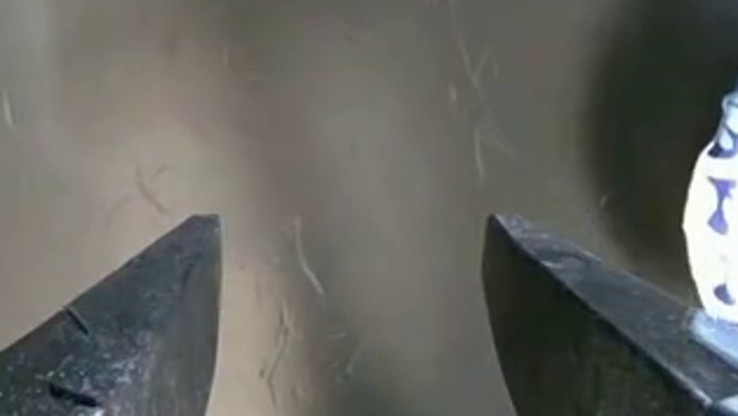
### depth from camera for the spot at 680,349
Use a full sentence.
The spot at 680,349 lies at roughly 72 millimeters from the camera.

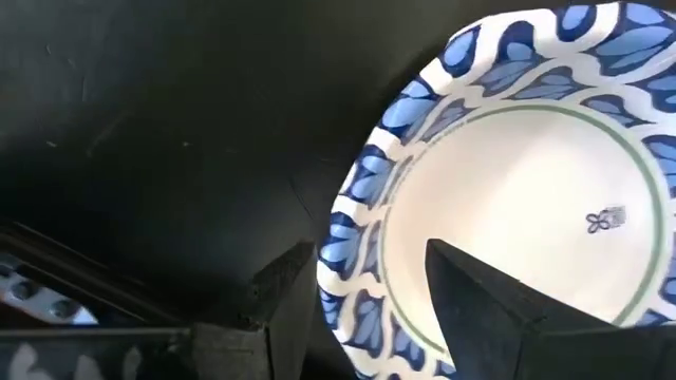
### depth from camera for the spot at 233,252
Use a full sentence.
The spot at 233,252 lies at roughly 181 millimeters from the camera.

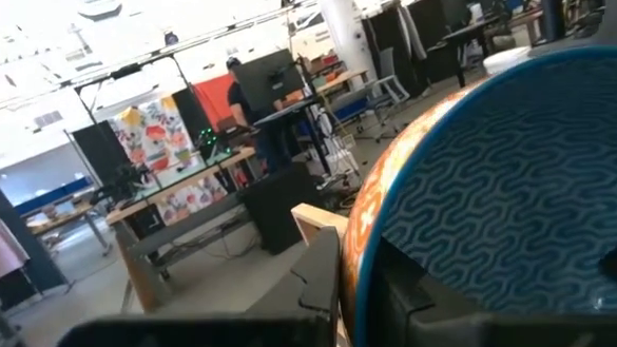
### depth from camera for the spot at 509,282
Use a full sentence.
The spot at 509,282 lies at roughly 129 millimeters from the camera.

